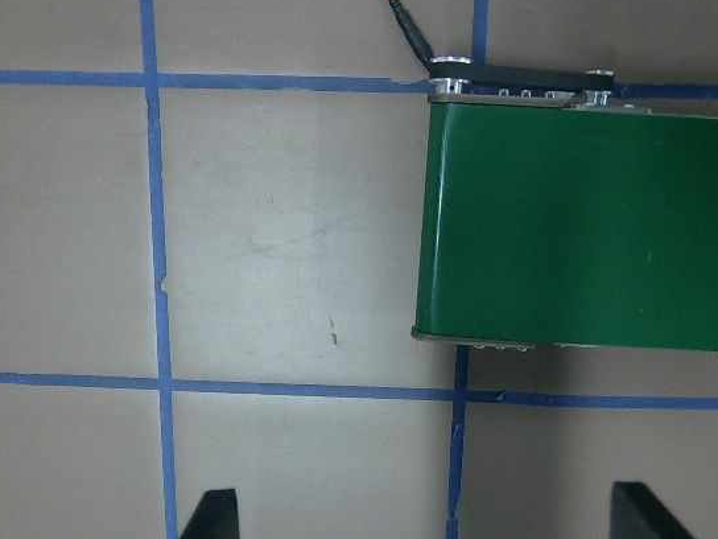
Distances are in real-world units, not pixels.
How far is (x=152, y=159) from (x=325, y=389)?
0.223 m

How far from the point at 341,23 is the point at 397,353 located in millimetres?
251

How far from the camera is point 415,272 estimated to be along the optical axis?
0.472m

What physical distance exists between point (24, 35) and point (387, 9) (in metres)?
0.265

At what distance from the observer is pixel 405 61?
17.40 inches

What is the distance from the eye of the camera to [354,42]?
1.448 feet

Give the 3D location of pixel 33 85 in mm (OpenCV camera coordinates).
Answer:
(-241, -137, 460)

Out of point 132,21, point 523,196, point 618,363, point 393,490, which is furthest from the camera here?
point 393,490

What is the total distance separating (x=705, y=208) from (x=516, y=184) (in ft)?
0.397

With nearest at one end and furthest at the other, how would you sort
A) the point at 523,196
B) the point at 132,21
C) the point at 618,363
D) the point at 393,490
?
the point at 523,196
the point at 132,21
the point at 618,363
the point at 393,490

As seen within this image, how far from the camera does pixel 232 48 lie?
1.466ft

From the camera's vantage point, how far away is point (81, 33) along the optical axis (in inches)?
17.76

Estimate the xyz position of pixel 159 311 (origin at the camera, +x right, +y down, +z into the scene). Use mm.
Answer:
(-159, 33, 491)

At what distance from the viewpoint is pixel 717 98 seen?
0.435 metres

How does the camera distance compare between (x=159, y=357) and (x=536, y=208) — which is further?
(x=159, y=357)

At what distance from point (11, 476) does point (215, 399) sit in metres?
0.196

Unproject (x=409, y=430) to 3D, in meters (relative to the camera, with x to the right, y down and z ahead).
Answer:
(0.042, 0.132, 0.499)

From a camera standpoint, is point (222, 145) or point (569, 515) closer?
point (222, 145)

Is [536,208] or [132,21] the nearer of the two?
[536,208]

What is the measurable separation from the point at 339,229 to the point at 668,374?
0.283 m

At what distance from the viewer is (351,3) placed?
436 millimetres

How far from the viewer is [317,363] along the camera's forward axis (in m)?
0.492

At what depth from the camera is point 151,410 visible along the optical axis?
508 mm
